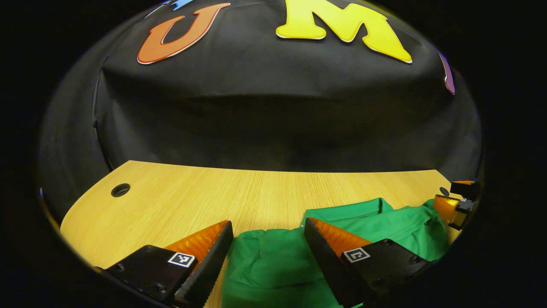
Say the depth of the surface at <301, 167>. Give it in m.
0.305

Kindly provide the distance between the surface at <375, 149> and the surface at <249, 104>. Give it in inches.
12.4

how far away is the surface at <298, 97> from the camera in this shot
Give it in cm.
23.2

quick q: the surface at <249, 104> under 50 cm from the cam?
Yes

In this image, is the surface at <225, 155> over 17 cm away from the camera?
Yes

